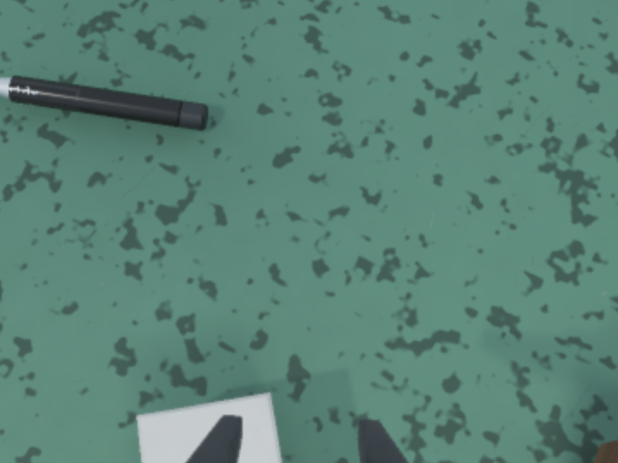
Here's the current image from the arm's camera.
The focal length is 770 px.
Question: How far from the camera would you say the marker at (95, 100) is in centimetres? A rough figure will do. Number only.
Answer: 32

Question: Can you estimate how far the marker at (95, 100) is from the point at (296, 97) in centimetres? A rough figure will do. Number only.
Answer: 9

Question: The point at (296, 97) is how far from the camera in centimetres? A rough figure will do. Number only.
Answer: 33

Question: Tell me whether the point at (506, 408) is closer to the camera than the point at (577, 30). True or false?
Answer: true

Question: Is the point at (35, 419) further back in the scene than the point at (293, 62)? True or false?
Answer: false

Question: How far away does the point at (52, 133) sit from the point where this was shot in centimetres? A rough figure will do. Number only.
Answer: 32

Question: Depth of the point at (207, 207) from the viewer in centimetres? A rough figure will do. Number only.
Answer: 31

